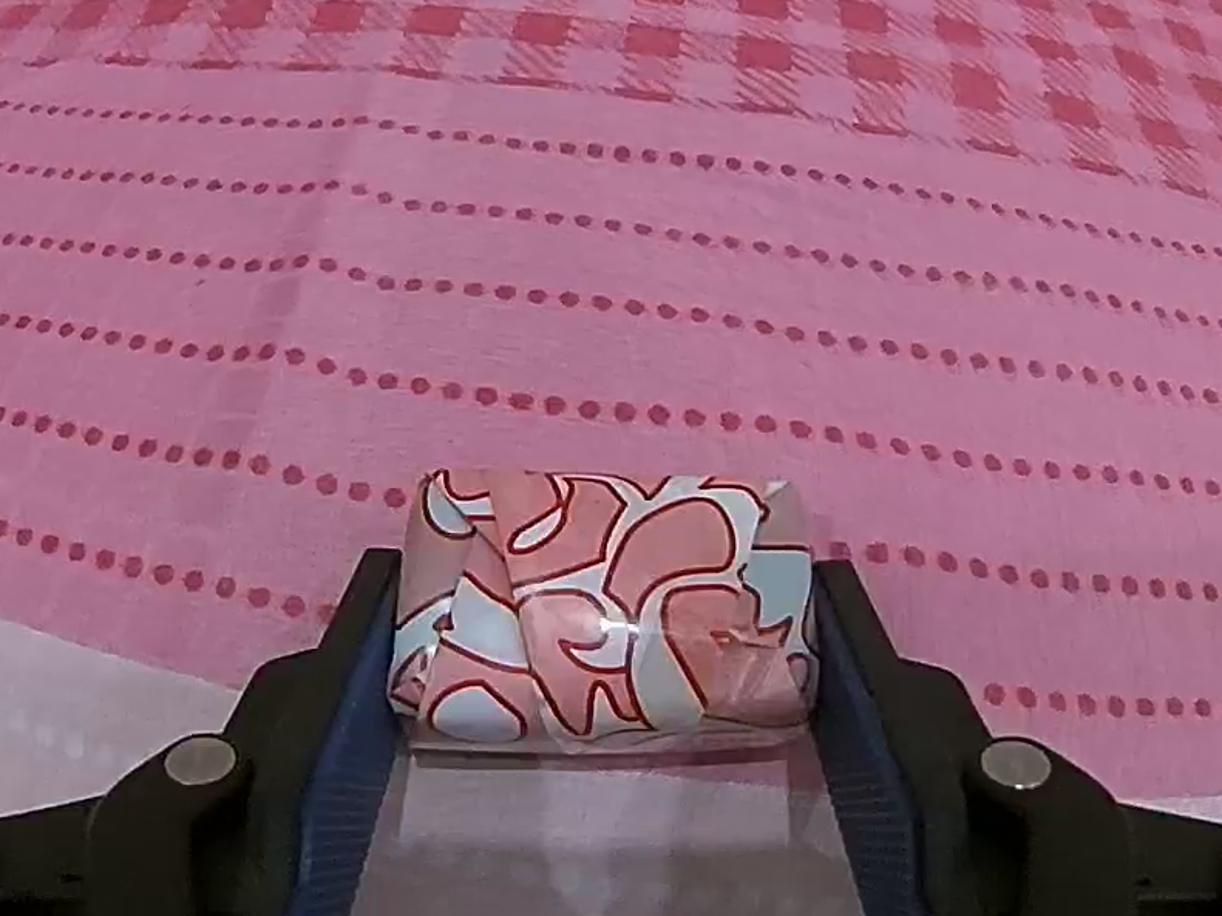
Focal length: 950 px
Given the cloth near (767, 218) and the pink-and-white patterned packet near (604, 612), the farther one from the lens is the cloth.
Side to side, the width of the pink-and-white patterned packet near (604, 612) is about 1.3 in.
